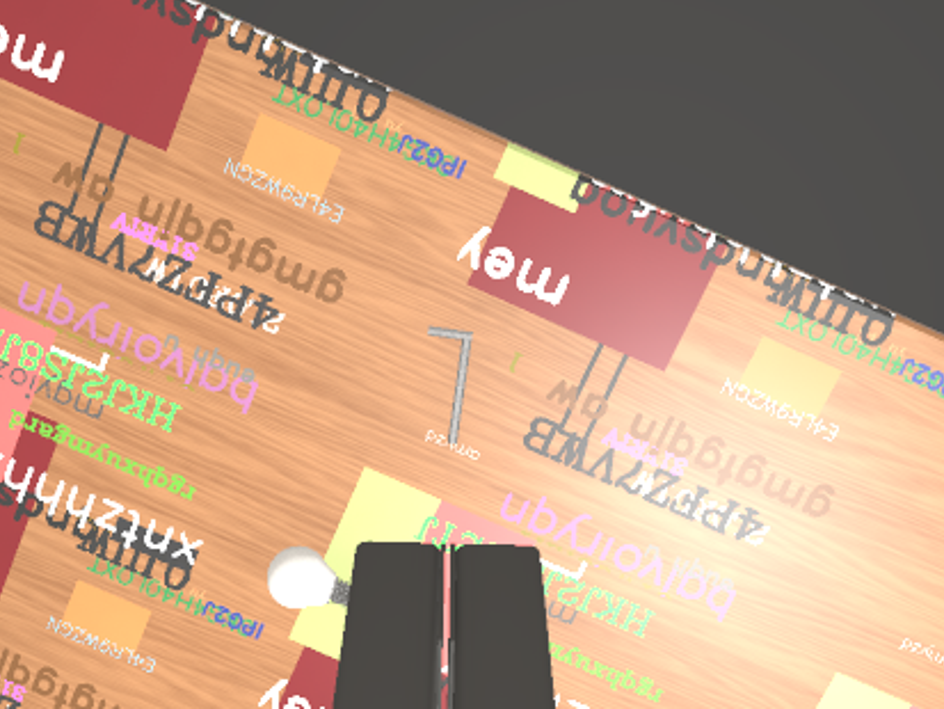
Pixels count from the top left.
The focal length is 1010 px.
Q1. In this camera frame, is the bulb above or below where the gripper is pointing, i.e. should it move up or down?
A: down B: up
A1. A

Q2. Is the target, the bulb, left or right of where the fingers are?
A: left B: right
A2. A

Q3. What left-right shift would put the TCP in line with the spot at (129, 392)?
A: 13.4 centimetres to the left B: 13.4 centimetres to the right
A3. A

